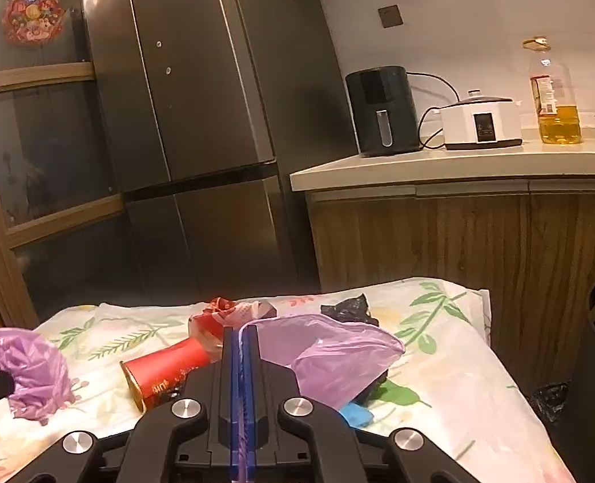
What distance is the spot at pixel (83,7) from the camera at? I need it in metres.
Approx. 1.048 metres.
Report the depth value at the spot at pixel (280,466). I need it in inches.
Approx. 2.6 inches.
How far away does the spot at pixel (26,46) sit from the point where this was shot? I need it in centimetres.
Approx. 90.8 centimetres.
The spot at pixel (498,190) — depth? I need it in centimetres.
Approx. 72.4 centimetres.
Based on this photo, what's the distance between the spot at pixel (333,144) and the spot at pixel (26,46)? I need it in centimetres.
Approx. 125.7 centimetres.
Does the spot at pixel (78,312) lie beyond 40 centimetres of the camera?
Yep.
